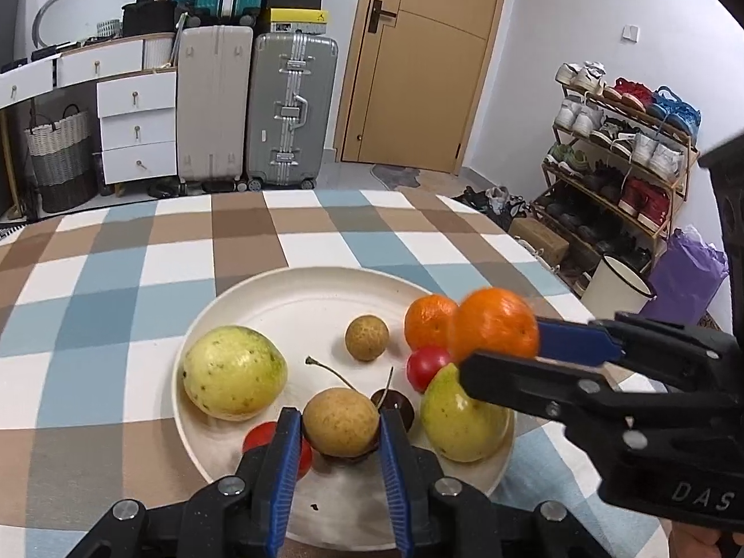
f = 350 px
### First claim: the orange near 493,319 is closer to the camera than the small brown fruit near 366,334. Second claim: the small brown fruit near 366,334 is closer to the camera than the orange near 493,319. Which should be accepted, the first claim or the second claim?
the first claim

### Pulling the yellow-green fruit near 233,370 toward the side edge of the photo it's farthest from: left or right?
right

### Say the yellow-green fruit near 233,370 is blown leftward. Does it drift toward the edge or the middle of the image?
the edge

